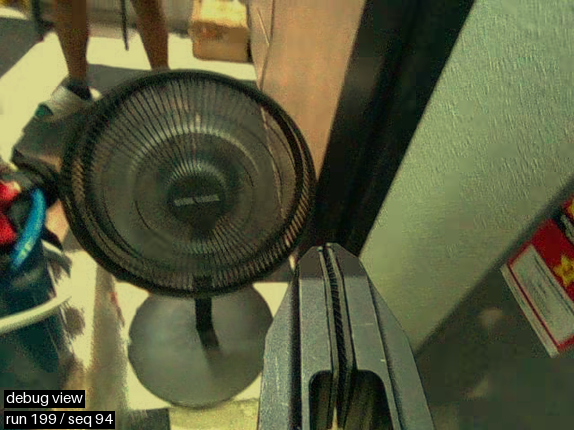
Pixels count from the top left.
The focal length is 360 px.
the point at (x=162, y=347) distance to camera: 808 millimeters.
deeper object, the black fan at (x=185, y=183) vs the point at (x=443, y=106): The black fan at (x=185, y=183).
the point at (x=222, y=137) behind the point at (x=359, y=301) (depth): 403 millimeters.
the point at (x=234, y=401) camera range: 778 millimeters.
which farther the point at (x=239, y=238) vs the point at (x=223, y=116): The point at (x=239, y=238).
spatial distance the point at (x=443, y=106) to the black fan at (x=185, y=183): 330 millimeters.
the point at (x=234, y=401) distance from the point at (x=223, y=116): 608 millimeters.
